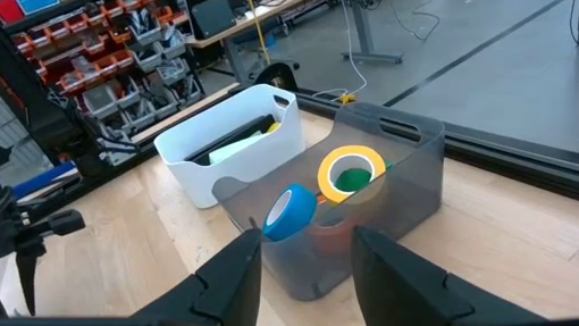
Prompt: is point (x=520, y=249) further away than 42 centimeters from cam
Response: No.

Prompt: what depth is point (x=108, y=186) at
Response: Approximately 65.5 centimeters.

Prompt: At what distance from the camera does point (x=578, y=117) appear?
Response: Approximately 179.4 centimeters.

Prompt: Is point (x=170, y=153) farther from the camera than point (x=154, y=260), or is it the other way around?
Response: Point (x=170, y=153).

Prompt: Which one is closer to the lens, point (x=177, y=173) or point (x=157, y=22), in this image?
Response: Point (x=177, y=173).

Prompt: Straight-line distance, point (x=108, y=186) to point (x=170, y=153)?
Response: Approximately 20.2 centimeters.

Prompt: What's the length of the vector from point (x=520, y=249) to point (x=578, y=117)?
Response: Approximately 192.4 centimeters.

